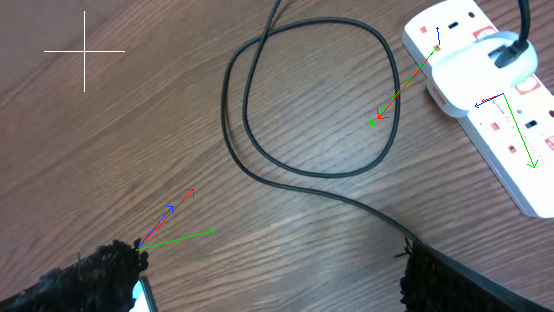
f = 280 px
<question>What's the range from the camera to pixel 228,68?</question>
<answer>around 34.2 cm</answer>
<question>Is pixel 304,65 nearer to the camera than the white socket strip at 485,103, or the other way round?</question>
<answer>the white socket strip at 485,103</answer>
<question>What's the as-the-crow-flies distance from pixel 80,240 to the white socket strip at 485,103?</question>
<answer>around 48.3 cm</answer>
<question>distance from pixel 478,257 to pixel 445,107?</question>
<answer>around 13.7 cm</answer>
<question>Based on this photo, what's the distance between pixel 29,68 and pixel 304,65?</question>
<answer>around 44.7 cm</answer>
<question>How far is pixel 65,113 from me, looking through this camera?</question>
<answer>around 41.8 cm</answer>
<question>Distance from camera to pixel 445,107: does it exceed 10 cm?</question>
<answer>yes</answer>
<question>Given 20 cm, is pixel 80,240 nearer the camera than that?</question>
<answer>no</answer>
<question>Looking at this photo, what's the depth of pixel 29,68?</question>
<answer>around 44.7 cm</answer>
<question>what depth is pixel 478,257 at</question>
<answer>around 24.6 cm</answer>
